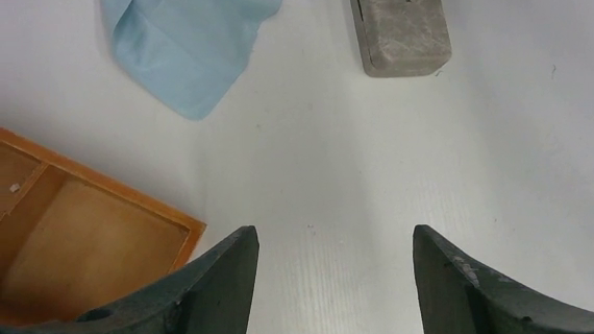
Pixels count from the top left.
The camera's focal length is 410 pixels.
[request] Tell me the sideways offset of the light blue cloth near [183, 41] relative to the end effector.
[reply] Looks like 4.1 in left.
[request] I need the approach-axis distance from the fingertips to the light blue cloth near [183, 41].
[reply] Close to 6.7 in.
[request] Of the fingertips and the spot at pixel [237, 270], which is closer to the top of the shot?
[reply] The fingertips are nearer the top of the shot than the spot at pixel [237, 270].
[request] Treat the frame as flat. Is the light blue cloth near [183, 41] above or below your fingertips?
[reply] In the frame, the light blue cloth near [183, 41] is above the fingertips.
